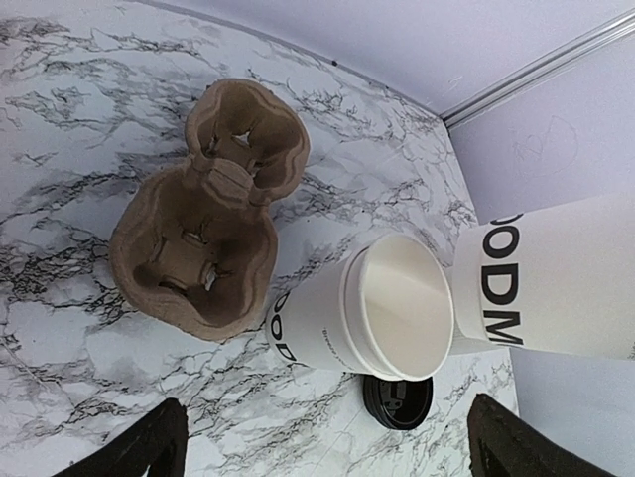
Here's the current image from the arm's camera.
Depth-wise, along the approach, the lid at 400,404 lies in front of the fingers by 15 cm.
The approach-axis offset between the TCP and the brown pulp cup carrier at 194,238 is 16 cm.
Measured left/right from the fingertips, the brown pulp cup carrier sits 10 cm to the left.
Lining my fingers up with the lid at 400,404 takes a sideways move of 8 cm to the right.
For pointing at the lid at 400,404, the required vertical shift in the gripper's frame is down.
